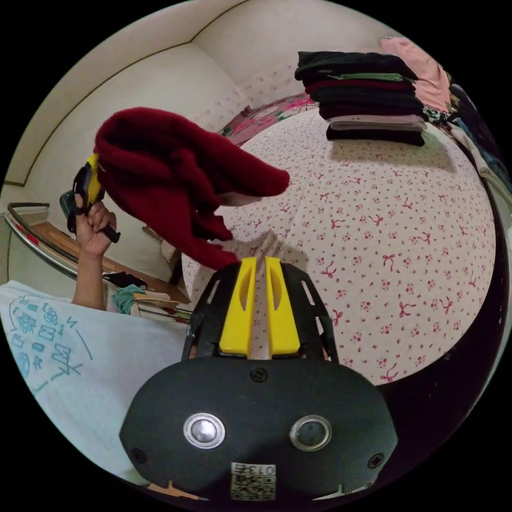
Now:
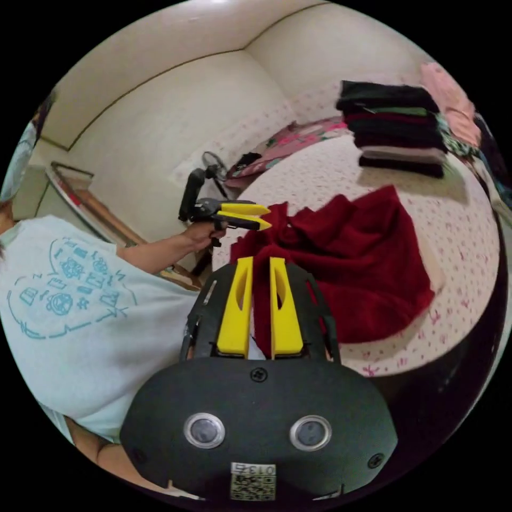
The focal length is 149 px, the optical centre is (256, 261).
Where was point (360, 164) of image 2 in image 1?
[329, 138]
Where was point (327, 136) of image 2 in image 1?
[285, 115]
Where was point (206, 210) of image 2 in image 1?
moved
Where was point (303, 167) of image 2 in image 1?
[264, 150]
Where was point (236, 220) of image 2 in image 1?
moved
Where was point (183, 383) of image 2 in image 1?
on the gripper
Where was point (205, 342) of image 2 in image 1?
on the gripper
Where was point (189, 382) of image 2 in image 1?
on the gripper
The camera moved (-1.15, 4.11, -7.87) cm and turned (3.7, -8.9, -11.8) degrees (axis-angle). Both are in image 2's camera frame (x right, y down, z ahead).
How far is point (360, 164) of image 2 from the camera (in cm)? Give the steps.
Same point in image 1: (329, 138)
Lens distortion: too large to triangulate
Depth ≈ 47.0 cm
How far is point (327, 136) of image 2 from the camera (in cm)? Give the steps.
Same point in image 1: (285, 115)
Lens distortion: too large to triangulate
Depth ≈ 113.6 cm
